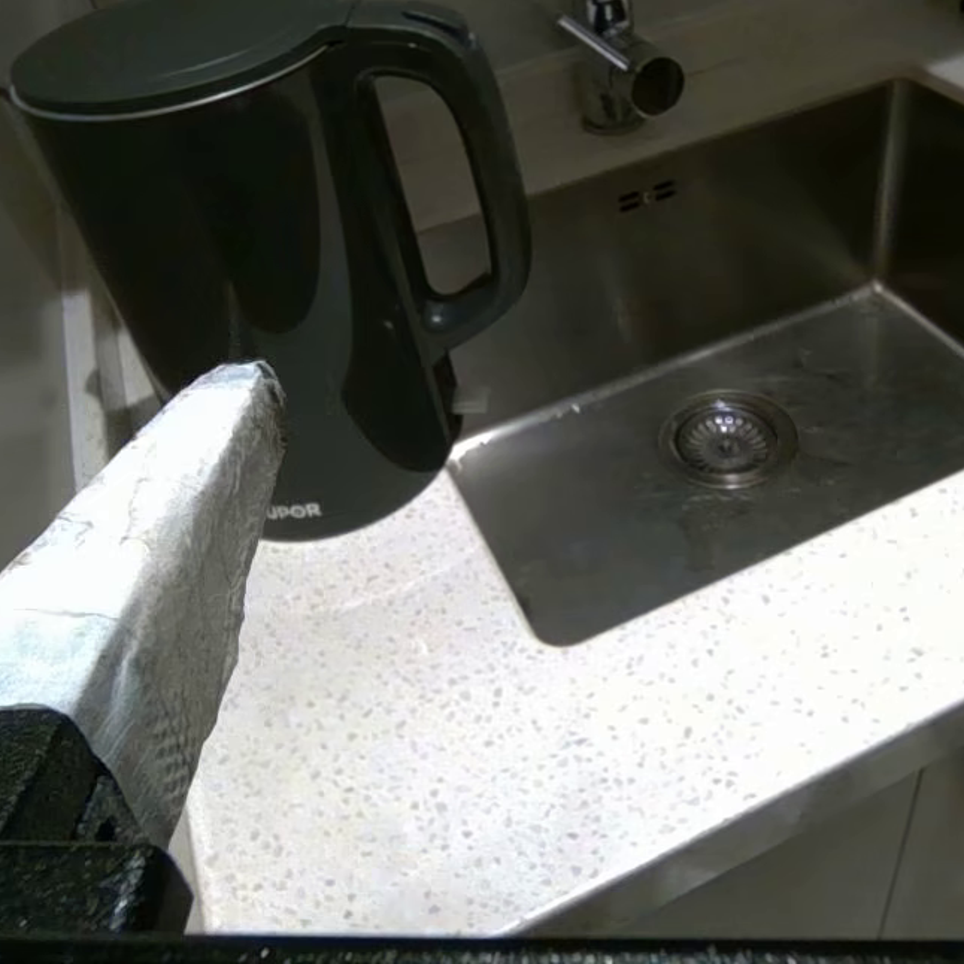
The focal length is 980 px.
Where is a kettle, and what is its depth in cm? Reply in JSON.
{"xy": [194, 96], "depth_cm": 34.1}
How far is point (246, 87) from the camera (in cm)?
34.7
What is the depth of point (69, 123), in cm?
34.4
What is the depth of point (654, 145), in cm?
76.9
